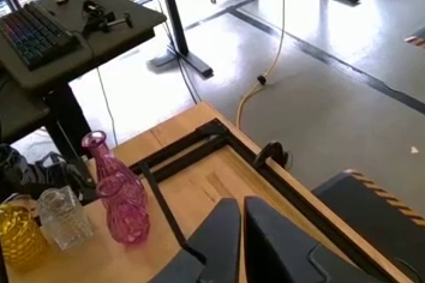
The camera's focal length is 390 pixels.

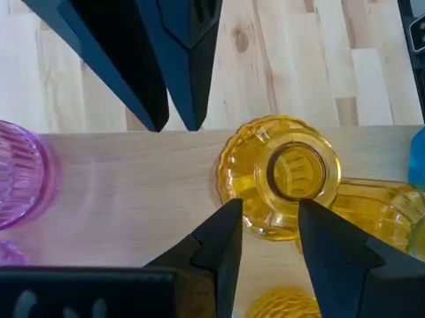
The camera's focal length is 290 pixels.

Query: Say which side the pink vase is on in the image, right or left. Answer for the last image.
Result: Left.
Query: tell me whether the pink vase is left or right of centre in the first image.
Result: Left.
